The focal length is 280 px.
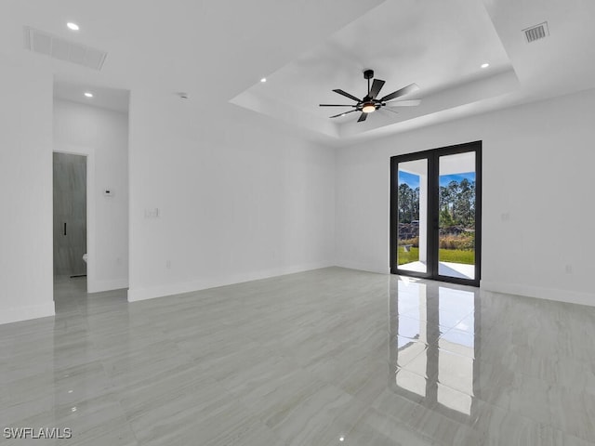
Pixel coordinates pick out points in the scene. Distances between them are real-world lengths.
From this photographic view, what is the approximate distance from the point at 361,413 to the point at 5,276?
420 centimetres

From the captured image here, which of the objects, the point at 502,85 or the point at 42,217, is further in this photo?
the point at 502,85

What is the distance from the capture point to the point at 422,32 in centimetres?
327

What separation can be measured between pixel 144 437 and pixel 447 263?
5.60 meters

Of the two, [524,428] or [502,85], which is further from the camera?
[502,85]

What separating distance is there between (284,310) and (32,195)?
348 cm

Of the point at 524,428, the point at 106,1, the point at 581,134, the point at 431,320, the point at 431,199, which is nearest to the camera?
the point at 524,428

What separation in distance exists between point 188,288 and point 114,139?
2869 millimetres

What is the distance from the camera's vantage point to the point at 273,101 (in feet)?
17.3

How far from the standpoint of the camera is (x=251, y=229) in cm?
570

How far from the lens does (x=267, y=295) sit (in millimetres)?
4500

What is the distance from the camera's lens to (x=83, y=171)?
6.49m

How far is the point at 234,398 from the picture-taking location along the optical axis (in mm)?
1898

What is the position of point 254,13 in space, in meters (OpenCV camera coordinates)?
(-0.40, -1.92, 2.55)

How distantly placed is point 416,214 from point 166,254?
5066 millimetres

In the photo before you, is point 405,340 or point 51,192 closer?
point 405,340

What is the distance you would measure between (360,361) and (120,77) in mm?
4457

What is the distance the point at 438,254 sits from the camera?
564 cm

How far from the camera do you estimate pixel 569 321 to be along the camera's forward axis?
3359 mm

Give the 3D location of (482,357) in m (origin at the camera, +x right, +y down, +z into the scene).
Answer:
(1.64, 1.19, 2.47)

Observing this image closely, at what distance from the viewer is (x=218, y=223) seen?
5.19 m

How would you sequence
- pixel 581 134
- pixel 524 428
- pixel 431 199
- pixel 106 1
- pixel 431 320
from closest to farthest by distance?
pixel 524 428 → pixel 106 1 → pixel 431 320 → pixel 581 134 → pixel 431 199

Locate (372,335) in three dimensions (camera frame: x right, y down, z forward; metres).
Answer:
(0.78, 1.18, 2.92)
